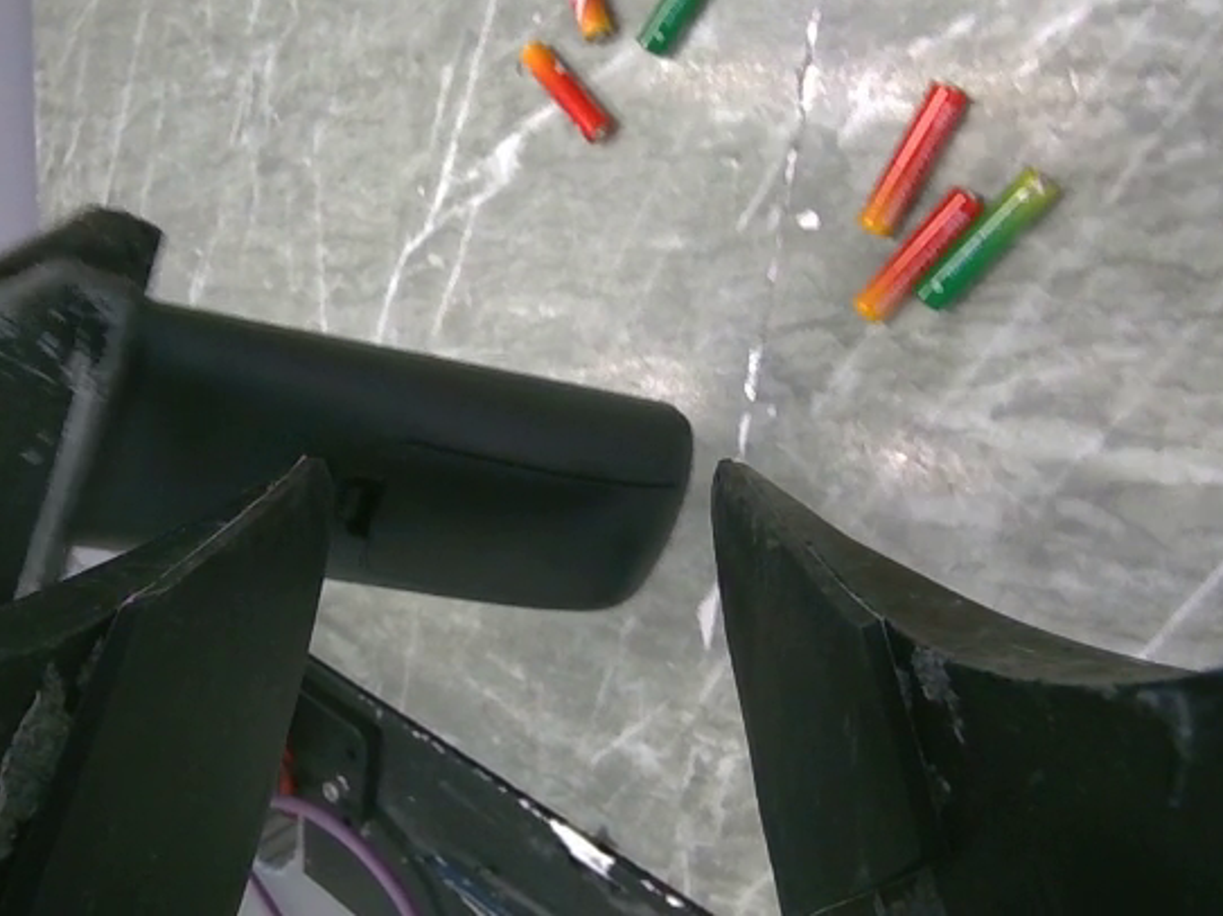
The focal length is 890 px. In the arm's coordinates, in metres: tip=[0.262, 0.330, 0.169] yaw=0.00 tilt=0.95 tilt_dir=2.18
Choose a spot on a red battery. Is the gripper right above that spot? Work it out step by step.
Red battery: at (946, 102)
Where the gripper would land: (575, 461)
Gap right in the image ≈ 0.023 m
Gap up in the image ≈ 0.076 m
Image right, in the arm's axes = (cos(yaw), sin(yaw)) = (cos(0.00), sin(0.00)) = (1.000, 0.000)
Image up, in the arm's axes = (-sin(yaw), cos(yaw)) = (0.000, 1.000)
Move = gap right × image right + gap up × image up = 0.023 × (1.000, 0.000) + 0.076 × (0.000, 1.000) = (0.023, 0.076) m
New position = tip + move = (0.262, 0.330) + (0.023, 0.076) = (0.285, 0.406) m
Length of the move = √(0.023² + 0.076²) = 0.079 m
Lined up (within 0.02 m)? 0.079 ≥ 0.02, so no
